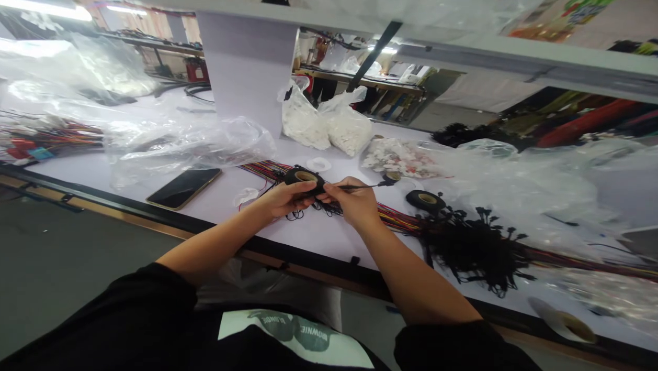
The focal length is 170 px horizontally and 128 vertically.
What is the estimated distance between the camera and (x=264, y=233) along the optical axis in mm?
293

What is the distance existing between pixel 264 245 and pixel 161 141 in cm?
43.4

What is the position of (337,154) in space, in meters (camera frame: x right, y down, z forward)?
(0.022, -0.139, 0.586)

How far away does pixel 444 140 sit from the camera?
85.5cm

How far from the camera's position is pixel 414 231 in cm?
42.4

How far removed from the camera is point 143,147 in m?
0.296

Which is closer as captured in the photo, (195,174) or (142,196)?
(142,196)

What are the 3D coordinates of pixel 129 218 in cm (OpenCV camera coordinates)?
(-39.1, 8.9, 23.7)

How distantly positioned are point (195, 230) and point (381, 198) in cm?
46.4

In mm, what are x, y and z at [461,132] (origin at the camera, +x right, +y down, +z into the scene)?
(532, -295, 881)

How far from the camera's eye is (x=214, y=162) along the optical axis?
14.46 inches

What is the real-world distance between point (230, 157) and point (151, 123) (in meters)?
0.261

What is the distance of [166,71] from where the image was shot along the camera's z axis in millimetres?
1977

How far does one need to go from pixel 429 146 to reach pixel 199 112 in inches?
28.98

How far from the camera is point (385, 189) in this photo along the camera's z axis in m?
0.542

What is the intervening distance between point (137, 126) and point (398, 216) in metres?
0.720

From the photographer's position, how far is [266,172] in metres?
0.414

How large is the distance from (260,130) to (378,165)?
0.378 metres

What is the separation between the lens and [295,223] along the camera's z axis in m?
0.333
